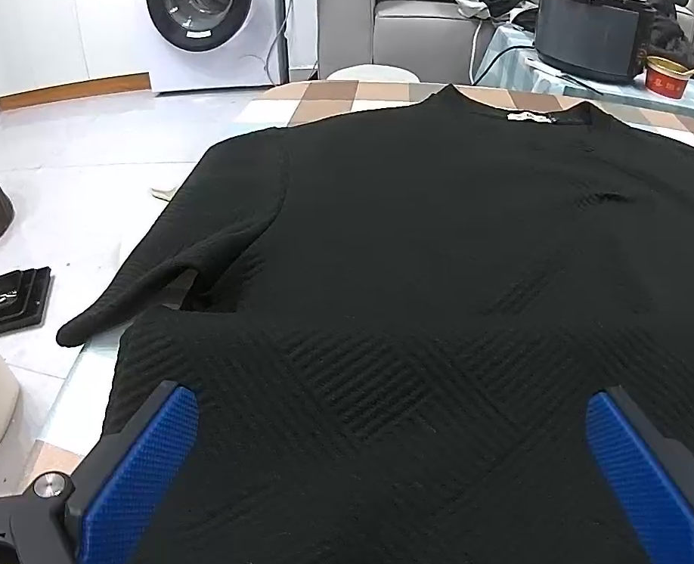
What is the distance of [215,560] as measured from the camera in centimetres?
18.8

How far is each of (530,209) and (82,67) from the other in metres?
2.673

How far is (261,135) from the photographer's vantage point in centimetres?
52.3

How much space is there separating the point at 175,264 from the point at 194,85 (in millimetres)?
2105

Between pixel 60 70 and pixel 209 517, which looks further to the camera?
pixel 60 70

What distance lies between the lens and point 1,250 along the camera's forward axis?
130.9 centimetres

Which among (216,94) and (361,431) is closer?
(361,431)

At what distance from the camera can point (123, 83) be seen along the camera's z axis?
220.7 centimetres

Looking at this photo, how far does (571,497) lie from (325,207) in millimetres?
303

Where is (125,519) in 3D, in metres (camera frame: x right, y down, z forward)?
(-0.048, 0.051, 0.082)

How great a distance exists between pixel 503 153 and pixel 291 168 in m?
0.230

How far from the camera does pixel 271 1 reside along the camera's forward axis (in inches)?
69.73

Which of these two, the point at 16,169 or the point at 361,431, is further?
the point at 16,169

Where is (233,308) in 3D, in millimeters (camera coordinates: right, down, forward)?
(-80, 19, 321)

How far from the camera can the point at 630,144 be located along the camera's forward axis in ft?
1.652

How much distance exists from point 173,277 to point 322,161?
8.27 inches

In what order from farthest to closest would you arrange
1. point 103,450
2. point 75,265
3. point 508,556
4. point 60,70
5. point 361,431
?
point 60,70, point 75,265, point 361,431, point 508,556, point 103,450

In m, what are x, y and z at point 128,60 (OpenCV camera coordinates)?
(-1.185, -1.140, 2.059)

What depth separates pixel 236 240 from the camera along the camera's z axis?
364 millimetres

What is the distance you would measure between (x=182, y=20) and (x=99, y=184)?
0.869m

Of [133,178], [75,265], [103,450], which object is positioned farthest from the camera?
[133,178]

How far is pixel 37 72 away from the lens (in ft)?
7.044

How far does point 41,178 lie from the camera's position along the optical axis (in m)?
1.662
